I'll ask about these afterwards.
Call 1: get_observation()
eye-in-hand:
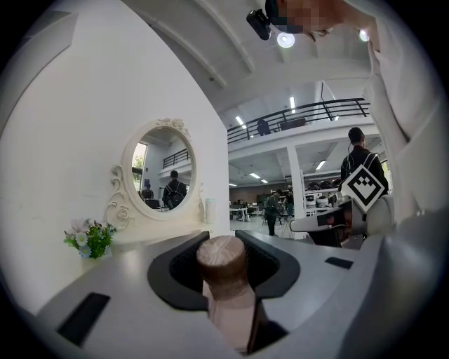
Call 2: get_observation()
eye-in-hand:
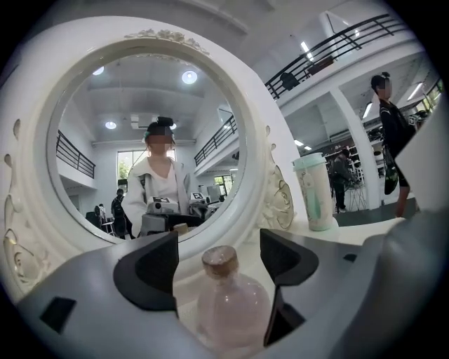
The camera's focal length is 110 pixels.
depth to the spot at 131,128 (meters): 3.68
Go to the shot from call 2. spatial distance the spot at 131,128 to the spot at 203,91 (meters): 3.60
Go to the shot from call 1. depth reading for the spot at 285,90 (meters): 3.29
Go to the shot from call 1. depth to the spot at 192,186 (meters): 0.79
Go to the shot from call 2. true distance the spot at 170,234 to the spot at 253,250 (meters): 0.17
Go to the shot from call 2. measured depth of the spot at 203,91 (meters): 3.56
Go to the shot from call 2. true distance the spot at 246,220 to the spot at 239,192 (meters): 0.06
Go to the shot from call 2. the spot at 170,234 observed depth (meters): 0.07
